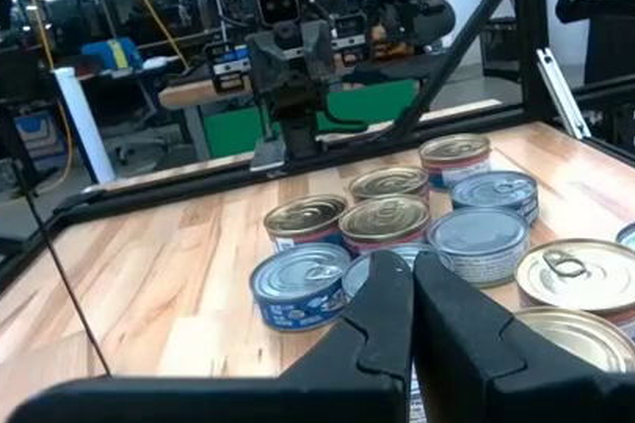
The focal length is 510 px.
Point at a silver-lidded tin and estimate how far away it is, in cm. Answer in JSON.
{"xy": [474, 232], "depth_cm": 38.1}
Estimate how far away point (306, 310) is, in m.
0.350
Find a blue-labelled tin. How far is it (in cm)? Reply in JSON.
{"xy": [300, 296], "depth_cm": 35.0}
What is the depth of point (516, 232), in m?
0.366
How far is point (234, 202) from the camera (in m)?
0.553
